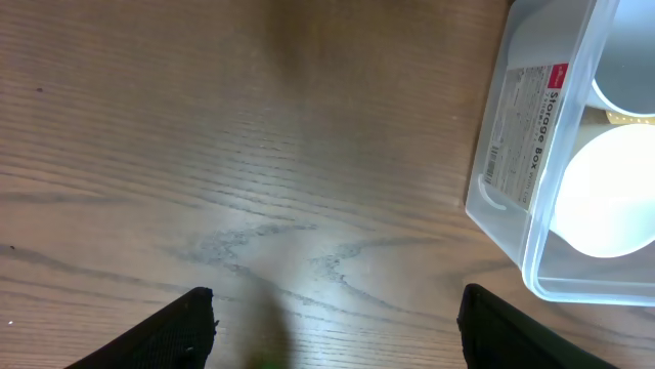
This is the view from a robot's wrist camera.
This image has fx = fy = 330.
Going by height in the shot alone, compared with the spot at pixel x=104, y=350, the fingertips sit higher.
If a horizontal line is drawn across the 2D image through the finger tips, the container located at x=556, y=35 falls above it.
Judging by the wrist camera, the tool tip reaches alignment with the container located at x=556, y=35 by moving up.
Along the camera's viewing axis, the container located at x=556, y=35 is 0.177m out.
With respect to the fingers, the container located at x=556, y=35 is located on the right.
